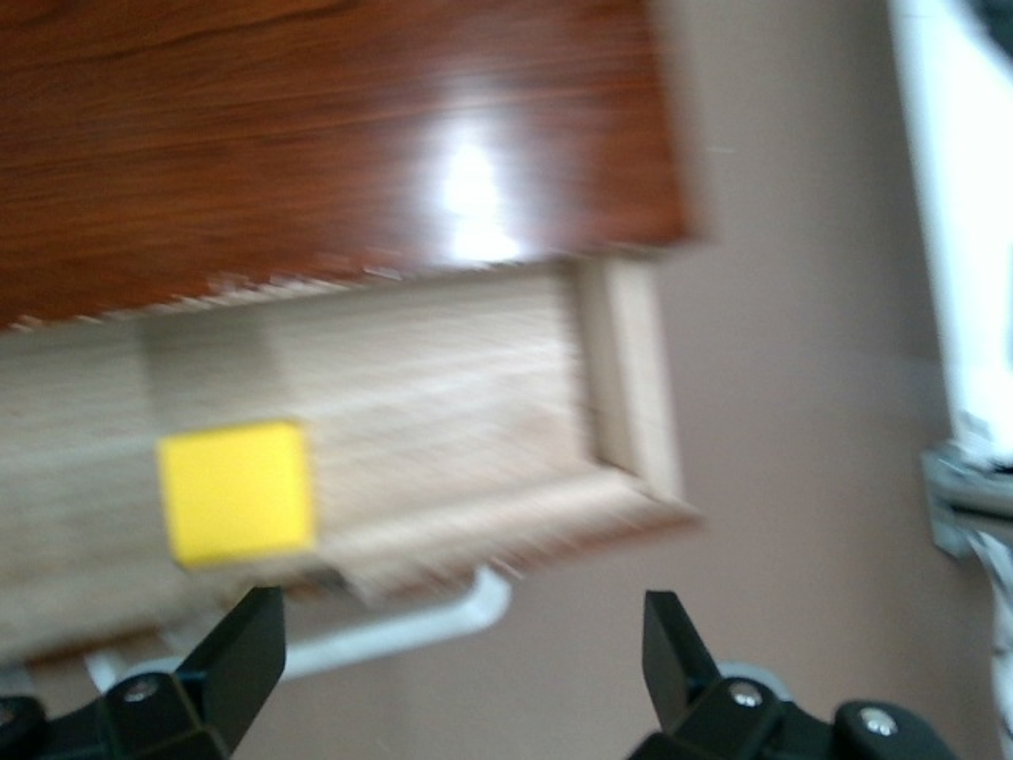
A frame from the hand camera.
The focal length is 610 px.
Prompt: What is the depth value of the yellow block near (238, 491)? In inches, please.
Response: The estimated depth of the yellow block near (238, 491) from the camera is 11 inches.

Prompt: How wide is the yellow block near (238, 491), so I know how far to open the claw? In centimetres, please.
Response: To fit around the yellow block near (238, 491), the fingers should spread 6 centimetres.

